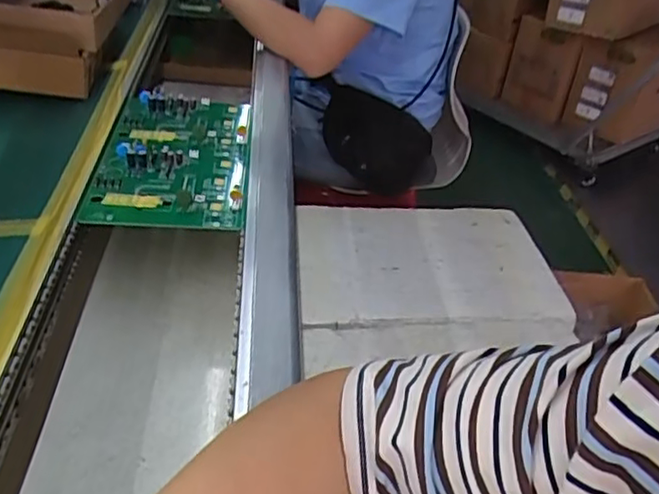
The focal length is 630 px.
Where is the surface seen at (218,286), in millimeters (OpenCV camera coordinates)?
(-118, 42, 667)

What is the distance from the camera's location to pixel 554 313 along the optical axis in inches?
35.76

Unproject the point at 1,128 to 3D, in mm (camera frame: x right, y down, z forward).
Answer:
(-369, -133, 704)

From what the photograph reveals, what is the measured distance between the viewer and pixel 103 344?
23.93 inches

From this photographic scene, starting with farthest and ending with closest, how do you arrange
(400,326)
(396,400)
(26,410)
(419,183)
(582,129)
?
(582,129)
(419,183)
(400,326)
(26,410)
(396,400)

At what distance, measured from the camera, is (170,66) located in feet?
3.483

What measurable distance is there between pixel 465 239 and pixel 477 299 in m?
0.147

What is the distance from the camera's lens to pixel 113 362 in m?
0.595

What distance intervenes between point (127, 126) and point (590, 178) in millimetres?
2062

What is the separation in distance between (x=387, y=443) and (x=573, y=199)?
2.200 m

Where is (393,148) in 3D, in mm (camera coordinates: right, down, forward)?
(121, -185, 1173)

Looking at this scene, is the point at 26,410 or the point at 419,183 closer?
the point at 26,410

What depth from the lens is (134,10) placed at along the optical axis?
39.72 inches

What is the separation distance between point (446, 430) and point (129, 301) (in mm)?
431

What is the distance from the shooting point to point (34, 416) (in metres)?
0.480

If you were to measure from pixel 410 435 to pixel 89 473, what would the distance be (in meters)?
0.313

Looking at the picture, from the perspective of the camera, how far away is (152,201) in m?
0.629

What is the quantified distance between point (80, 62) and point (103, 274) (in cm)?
26.1

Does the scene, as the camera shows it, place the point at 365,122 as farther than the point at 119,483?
Yes

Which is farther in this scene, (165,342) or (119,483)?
(165,342)

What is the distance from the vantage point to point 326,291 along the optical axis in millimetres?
889

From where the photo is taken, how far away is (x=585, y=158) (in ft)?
7.868

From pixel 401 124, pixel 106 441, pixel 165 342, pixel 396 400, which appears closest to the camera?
pixel 396 400
